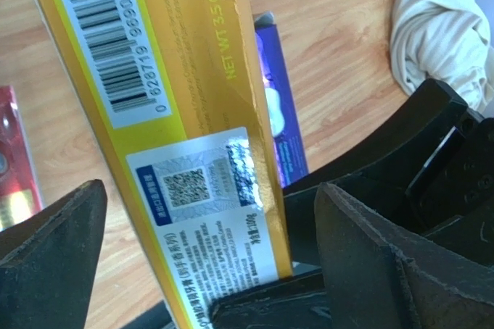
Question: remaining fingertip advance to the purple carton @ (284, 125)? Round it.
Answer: Measured along the approach axis, the fingertips are short of the purple carton @ (284, 125) by 9in.

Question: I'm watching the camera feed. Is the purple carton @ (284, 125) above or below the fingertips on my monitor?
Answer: The purple carton @ (284, 125) appears above the fingertips in the shot.

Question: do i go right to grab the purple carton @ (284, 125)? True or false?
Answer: true

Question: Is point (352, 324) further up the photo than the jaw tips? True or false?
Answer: False.

